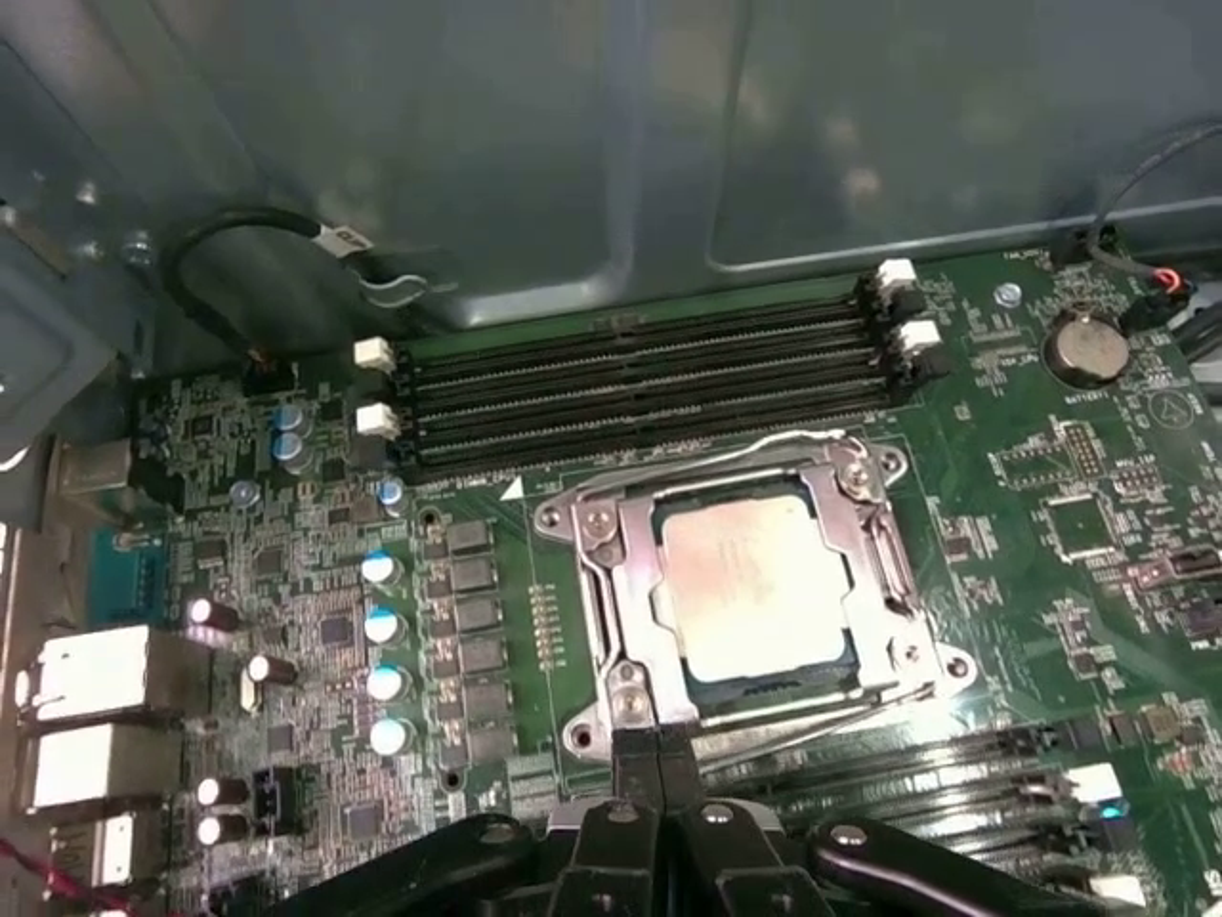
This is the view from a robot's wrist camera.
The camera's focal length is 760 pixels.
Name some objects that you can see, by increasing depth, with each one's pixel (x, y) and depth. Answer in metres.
cylindrical capacitor: [230, 828], 0.166 m
cylindrical capacitor: [212, 791], 0.168 m
black cable: [170, 262], 0.170 m
cylindrical capacitor: [390, 736], 0.175 m
cylindrical capacitor: [262, 669], 0.178 m
cylindrical capacitor: [386, 682], 0.180 m
cylindrical capacitor: [201, 612], 0.183 m
cylindrical capacitor: [382, 625], 0.185 m
cylindrical capacitor: [380, 568], 0.191 m
green motherboard: [411, 642], 0.191 m
cylindrical capacitor: [390, 491], 0.198 m
black cable: [1184, 140], 0.198 m
cylindrical capacitor: [289, 449], 0.203 m
cylindrical capacitor: [293, 417], 0.207 m
black RAM slot: [634, 432], 0.209 m
black RAM slot: [724, 415], 0.210 m
black RAM slot: [692, 392], 0.214 m
black RAM slot: [562, 375], 0.215 m
black RAM slot: [621, 335], 0.220 m

